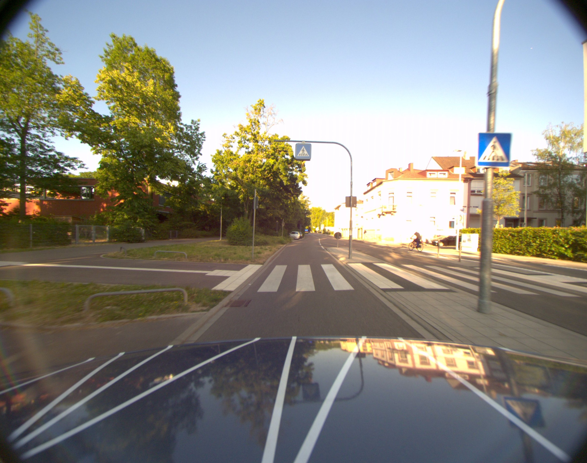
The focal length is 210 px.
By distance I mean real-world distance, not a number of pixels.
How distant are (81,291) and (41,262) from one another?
21.4 ft

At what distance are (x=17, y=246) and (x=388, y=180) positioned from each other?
121 ft

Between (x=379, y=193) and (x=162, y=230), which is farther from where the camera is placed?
(x=379, y=193)

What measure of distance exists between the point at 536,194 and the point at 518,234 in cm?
2784

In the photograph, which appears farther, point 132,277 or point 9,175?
point 9,175

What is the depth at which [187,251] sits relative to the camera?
13030mm

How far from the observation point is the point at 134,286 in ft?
19.7

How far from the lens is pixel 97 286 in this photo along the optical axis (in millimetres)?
5850

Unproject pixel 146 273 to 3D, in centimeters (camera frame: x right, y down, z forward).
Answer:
(-539, 144, 751)

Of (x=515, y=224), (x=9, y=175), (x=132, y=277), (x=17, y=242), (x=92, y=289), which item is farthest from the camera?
(x=515, y=224)

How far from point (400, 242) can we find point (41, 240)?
119 feet

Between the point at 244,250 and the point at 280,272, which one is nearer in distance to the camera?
the point at 280,272

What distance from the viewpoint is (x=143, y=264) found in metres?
9.20

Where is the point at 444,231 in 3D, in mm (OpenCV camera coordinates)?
(21935, -319, 30207)

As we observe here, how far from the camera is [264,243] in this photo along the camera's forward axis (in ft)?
60.6

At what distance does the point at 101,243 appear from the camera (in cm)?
1671

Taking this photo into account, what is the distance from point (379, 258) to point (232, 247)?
10.9 metres

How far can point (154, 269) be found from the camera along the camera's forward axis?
27.1 feet

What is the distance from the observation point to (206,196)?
61.2ft

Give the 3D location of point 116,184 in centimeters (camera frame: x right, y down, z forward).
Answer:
(-1752, -490, 2034)

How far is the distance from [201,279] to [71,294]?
301cm

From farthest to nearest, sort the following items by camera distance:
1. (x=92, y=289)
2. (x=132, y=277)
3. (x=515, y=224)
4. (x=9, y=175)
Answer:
1. (x=515, y=224)
2. (x=9, y=175)
3. (x=132, y=277)
4. (x=92, y=289)

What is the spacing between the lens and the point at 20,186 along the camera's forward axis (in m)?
20.0
